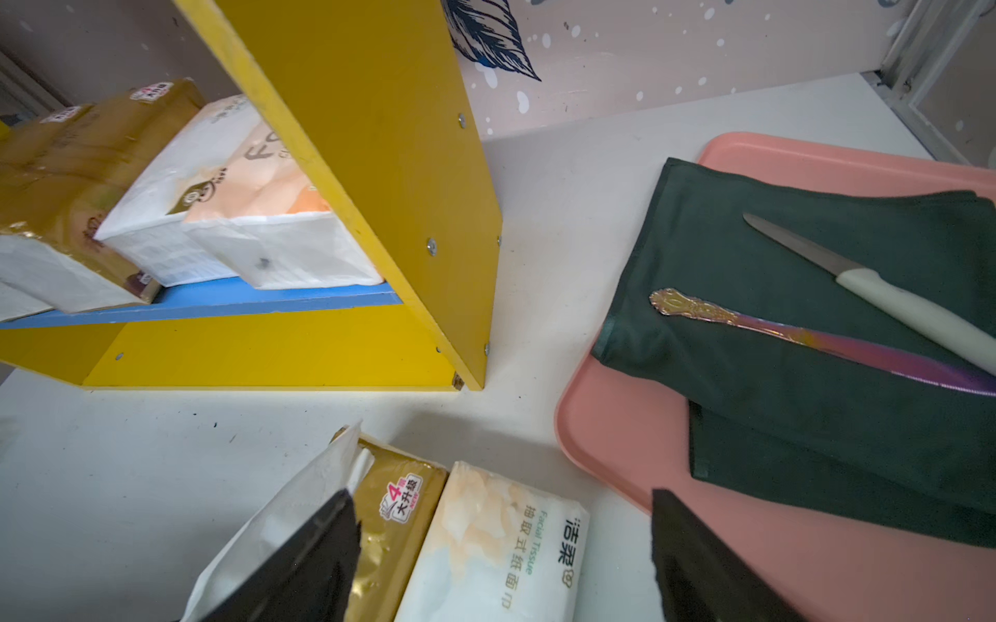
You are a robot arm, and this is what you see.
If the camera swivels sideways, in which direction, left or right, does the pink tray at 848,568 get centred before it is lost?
right
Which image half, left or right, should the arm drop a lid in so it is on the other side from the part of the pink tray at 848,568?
left
